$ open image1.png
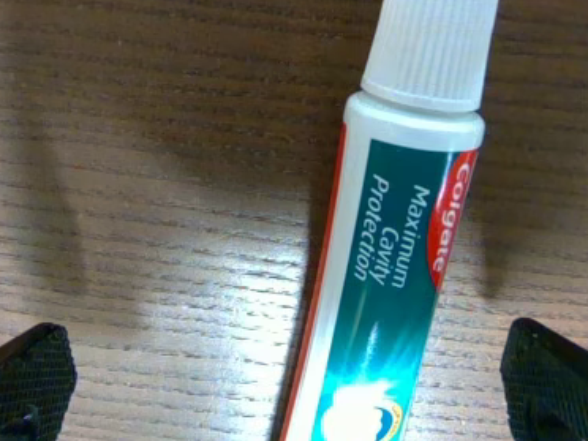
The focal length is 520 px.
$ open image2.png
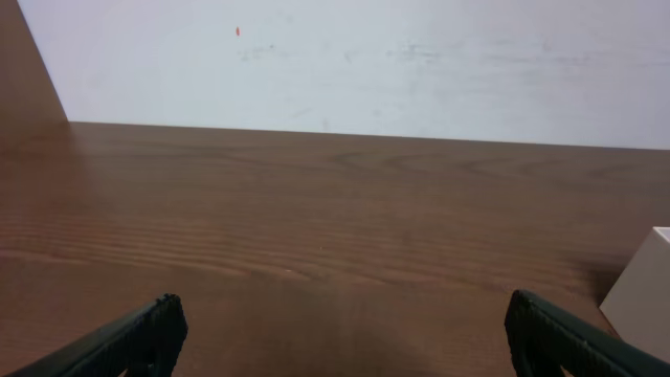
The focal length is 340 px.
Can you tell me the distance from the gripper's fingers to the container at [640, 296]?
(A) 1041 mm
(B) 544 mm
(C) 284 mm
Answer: C
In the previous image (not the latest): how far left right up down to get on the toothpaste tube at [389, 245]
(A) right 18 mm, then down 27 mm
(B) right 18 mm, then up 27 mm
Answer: B
